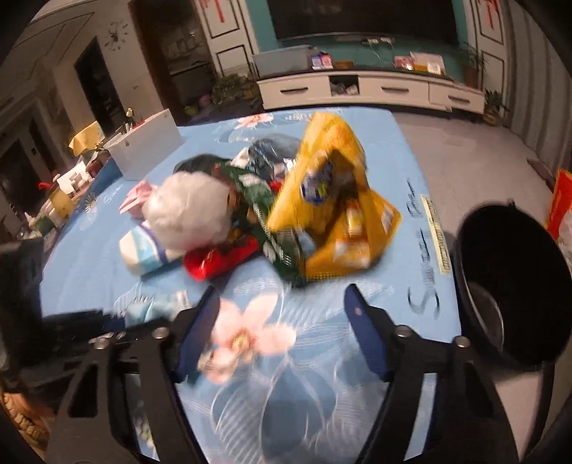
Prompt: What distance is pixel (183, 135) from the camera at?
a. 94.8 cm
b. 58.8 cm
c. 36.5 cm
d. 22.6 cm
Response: b. 58.8 cm

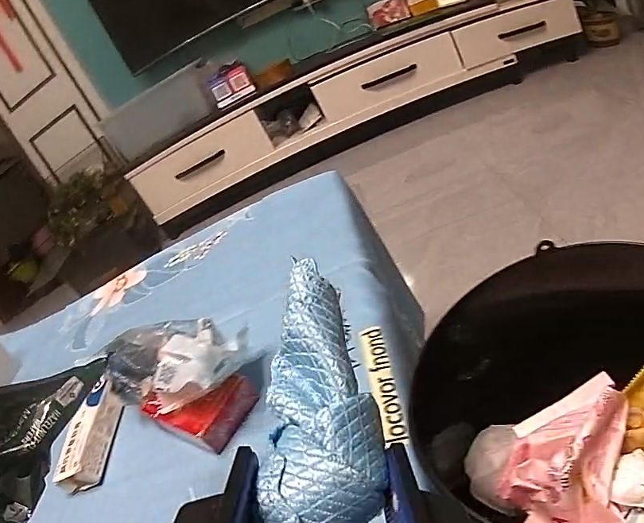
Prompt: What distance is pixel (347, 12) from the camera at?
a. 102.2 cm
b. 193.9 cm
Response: b. 193.9 cm

